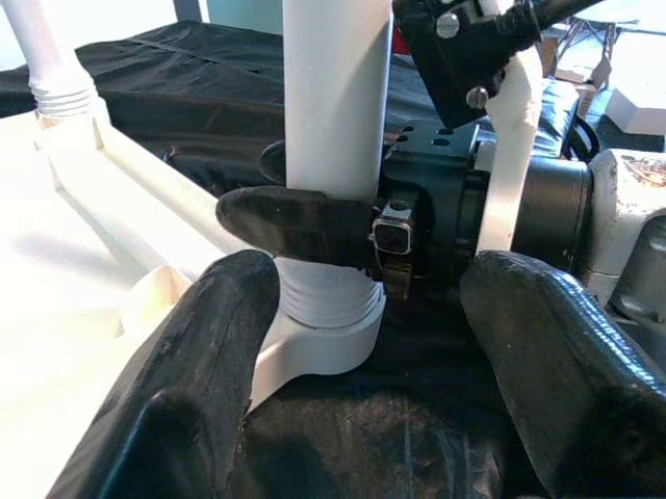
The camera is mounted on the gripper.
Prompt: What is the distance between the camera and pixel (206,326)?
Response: 0.066 m.

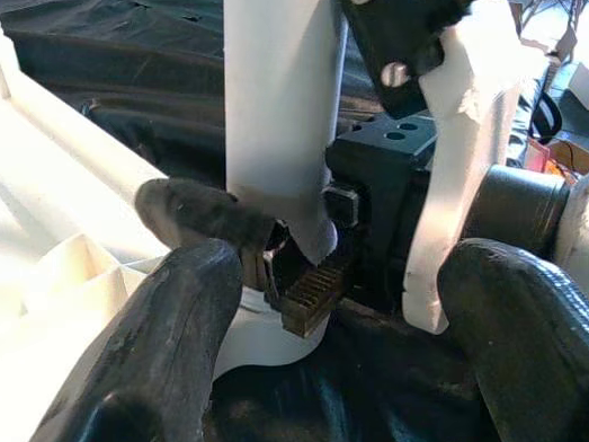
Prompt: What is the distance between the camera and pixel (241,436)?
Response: 0.144 m.

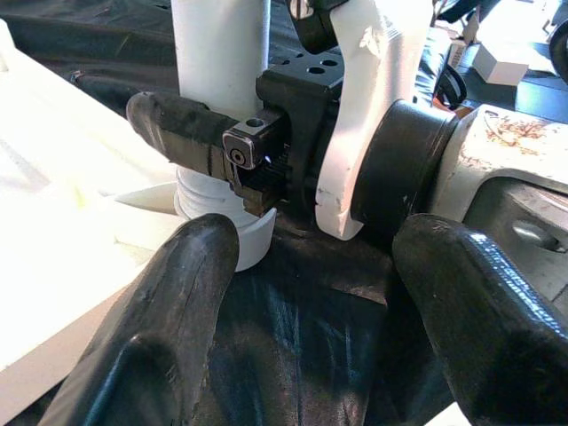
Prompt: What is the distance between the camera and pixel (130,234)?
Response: 0.156 m.

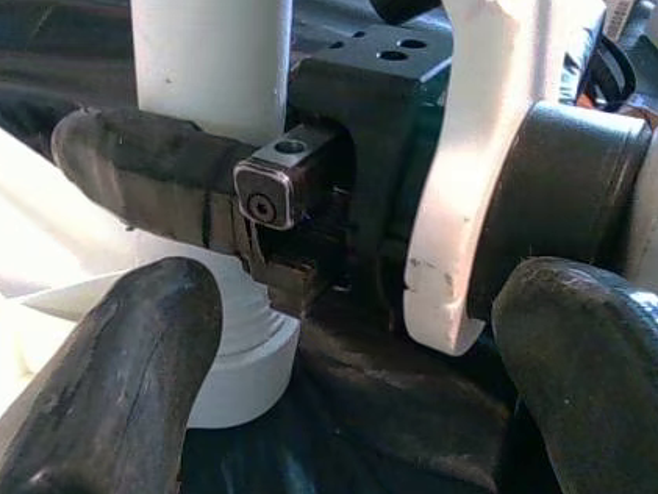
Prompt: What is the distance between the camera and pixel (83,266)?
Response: 0.192 m.

